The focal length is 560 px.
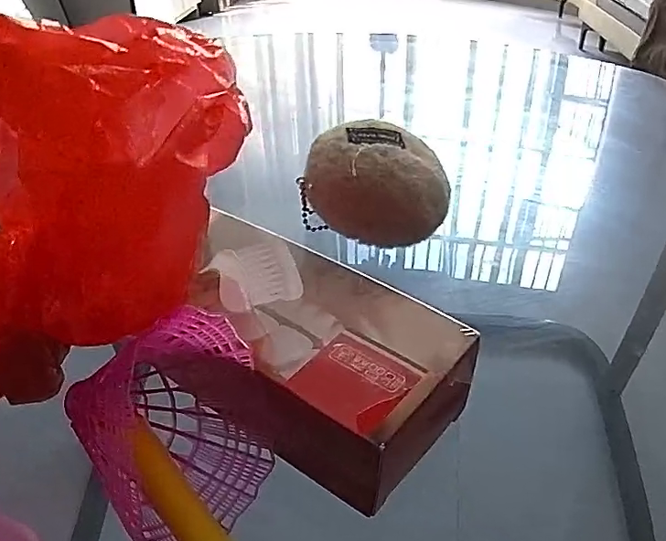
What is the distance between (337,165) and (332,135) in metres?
0.02

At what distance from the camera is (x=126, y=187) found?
11.4 cm

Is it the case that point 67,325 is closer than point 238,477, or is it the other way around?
point 67,325

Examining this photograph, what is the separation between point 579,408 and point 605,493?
0.03 metres

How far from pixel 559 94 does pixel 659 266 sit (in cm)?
24.0

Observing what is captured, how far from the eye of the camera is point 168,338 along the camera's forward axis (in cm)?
14.0

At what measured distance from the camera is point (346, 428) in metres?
0.13

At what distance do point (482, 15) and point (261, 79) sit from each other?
2718mm

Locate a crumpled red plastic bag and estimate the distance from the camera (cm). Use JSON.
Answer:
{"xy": [93, 209], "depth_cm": 11.7}

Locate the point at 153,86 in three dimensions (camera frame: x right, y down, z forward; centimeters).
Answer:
(-3.8, -4.3, 11.7)

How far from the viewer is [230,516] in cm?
14.5

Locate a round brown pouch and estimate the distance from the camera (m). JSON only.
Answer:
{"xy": [377, 186], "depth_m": 0.229}

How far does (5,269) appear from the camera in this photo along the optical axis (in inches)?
6.05

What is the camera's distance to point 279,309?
168mm

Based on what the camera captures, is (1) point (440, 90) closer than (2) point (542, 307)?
No

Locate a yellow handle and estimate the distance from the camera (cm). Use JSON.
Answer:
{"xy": [193, 523], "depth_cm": 13.4}

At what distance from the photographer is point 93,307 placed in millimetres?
124

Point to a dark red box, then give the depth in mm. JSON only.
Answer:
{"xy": [349, 392], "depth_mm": 143}

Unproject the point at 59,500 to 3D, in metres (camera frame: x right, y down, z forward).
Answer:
(-0.090, 0.071, 0.156)

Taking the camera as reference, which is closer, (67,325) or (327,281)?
(67,325)

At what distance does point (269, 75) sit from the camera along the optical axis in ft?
1.51
